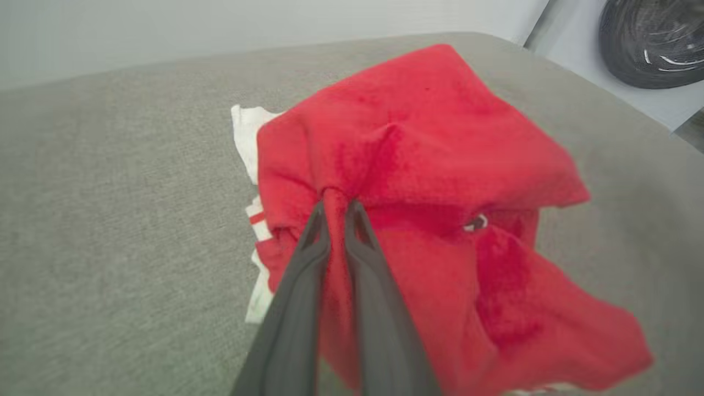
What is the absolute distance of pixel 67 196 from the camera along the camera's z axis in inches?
5.71

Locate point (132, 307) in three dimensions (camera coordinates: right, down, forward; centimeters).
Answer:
(-9.6, 5.2, 11.5)

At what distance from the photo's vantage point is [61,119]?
7.50 inches

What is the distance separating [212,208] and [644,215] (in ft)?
1.20

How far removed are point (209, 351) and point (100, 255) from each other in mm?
75

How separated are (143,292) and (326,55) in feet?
1.04

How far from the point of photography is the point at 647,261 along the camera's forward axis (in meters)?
0.20

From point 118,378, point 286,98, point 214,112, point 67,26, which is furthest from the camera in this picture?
point 67,26

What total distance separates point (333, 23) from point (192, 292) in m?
0.47

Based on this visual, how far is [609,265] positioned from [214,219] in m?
0.27

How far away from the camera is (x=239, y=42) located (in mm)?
433

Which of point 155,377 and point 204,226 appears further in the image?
point 204,226

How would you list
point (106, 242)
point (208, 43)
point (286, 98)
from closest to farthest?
1. point (106, 242)
2. point (286, 98)
3. point (208, 43)

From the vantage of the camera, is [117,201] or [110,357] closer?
[110,357]

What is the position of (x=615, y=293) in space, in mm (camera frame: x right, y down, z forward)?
(182, 72, 173)

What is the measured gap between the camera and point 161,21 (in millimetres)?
363

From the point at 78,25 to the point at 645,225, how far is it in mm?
668

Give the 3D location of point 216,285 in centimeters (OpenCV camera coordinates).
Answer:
(-6.4, 4.6, 12.7)

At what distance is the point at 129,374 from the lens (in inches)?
3.92

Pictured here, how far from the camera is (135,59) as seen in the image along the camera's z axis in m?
0.39

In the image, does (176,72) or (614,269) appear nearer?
(614,269)

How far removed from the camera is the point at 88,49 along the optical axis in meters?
0.34

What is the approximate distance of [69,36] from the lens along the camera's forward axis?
0.33 m
